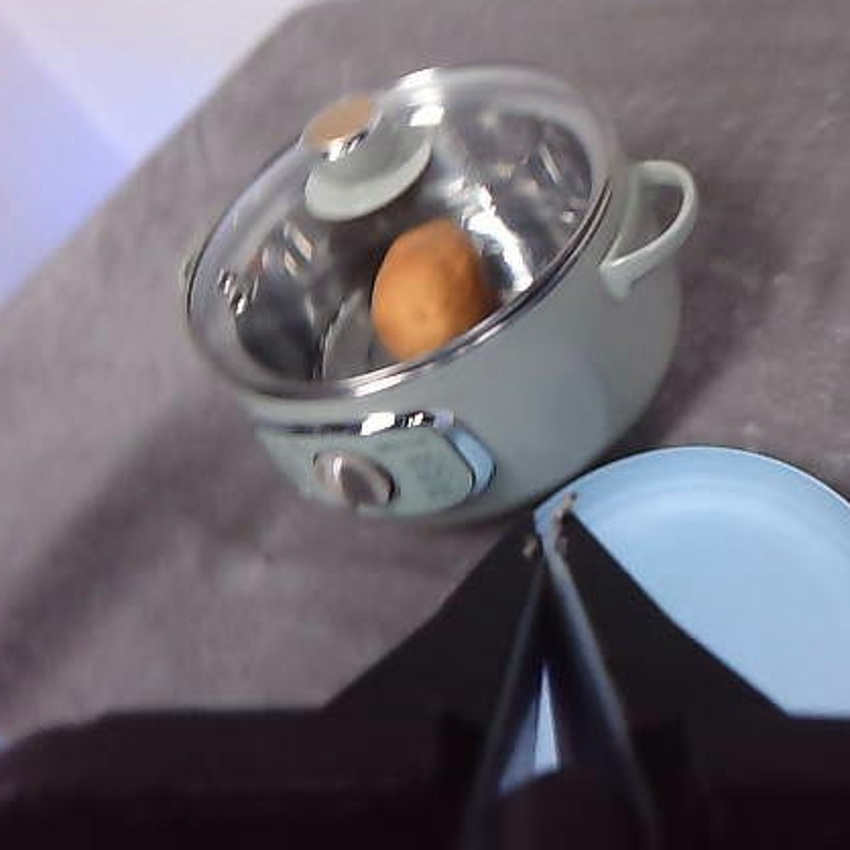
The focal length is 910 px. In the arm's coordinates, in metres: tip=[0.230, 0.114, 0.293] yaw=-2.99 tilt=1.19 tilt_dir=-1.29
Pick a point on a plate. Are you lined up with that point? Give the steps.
Plate: pixel (755, 576)
Where the gripper would land if lowered vertically: below the picture
Error right in the picture ≈ 0.015 m
Error up in the picture ≈ 0.152 m
Picture right, in the arm's axes = (cos(yaw), sin(yaw)) = (cos(-2.99), sin(-2.99)) = (-0.989, -0.151)
Picture up, in the arm's axes = (-sin(yaw), cos(yaw)) = (0.151, -0.989)
Move = error right × picture right + error up × picture up = 0.015 × (-0.989, -0.151) + 0.152 × (0.151, -0.989) = (0.008, -0.153) m
Goal = tip + move = (0.230, 0.114) + (0.008, -0.153) = (0.238, -0.039) m
Length of the move = √(0.008² + (-0.153)²) = 0.153 m
Lined up (within 0.02 m)? 0.153 ≥ 0.02, so no
